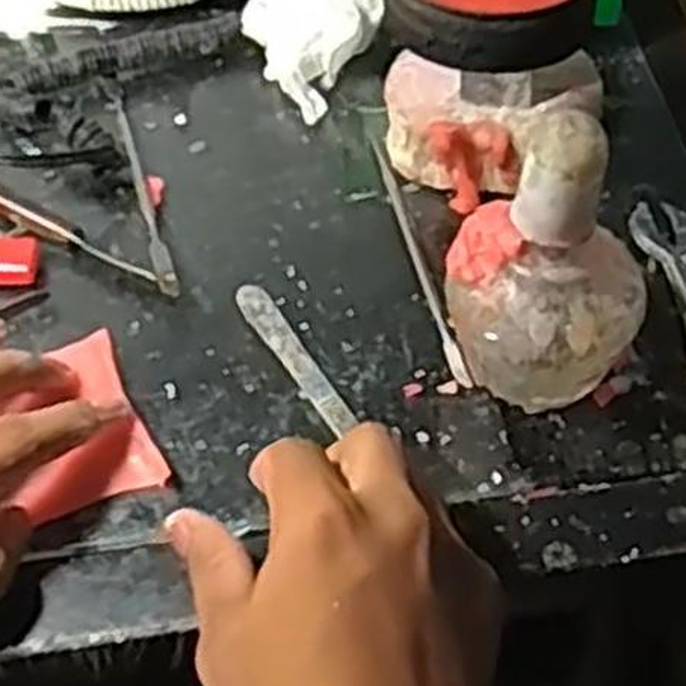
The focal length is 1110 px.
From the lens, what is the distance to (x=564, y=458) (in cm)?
42.3

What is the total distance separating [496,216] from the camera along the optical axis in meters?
0.41

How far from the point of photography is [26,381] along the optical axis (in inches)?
16.76

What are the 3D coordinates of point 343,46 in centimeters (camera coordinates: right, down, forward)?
(0.2, -14.2, 55.4)

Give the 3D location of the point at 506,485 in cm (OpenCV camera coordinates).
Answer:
(6.2, 5.5, 41.6)

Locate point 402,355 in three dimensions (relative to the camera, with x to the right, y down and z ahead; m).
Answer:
(0.025, 0.006, 0.456)

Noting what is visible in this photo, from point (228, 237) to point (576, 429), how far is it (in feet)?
0.57

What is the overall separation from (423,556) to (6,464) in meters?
0.15

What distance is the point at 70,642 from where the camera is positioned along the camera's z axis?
1.268ft

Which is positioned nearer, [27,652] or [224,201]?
[27,652]

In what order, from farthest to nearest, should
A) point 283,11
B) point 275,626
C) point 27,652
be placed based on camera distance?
point 283,11, point 27,652, point 275,626

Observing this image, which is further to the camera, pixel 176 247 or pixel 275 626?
pixel 176 247

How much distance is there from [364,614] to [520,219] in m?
0.15

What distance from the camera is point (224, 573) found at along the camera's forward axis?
14.35 inches

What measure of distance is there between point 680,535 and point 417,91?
23.2cm

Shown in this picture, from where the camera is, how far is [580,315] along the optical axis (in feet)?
1.29

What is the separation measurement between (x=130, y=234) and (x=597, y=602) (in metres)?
0.26

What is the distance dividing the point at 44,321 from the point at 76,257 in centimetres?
3.3

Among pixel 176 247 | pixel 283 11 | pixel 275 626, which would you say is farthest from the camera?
pixel 283 11

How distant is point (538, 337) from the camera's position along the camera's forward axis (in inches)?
15.54

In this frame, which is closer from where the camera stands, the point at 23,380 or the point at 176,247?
the point at 23,380

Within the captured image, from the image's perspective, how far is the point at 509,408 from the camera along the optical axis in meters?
0.44

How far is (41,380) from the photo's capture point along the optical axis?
0.43m
